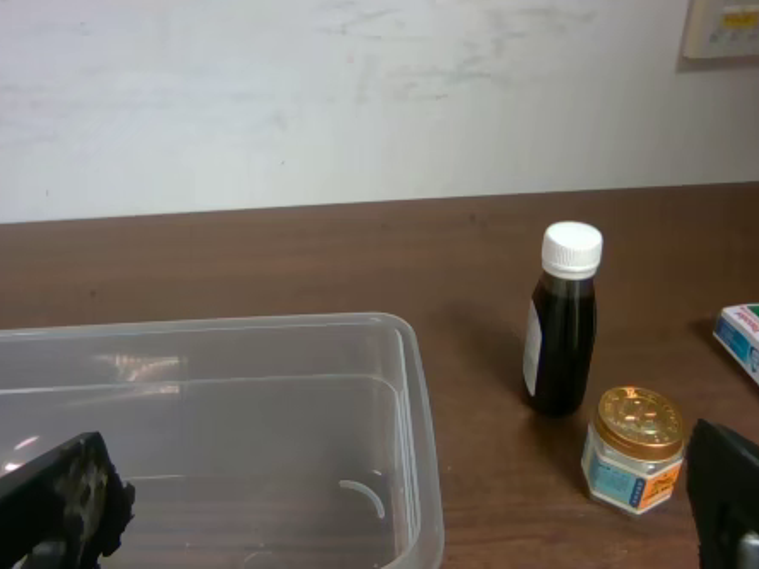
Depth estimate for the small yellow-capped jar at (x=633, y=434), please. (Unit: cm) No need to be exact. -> around 26 centimeters
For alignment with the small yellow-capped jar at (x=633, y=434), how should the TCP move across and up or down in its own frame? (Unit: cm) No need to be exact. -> 12 centimeters to the right, 11 centimeters down
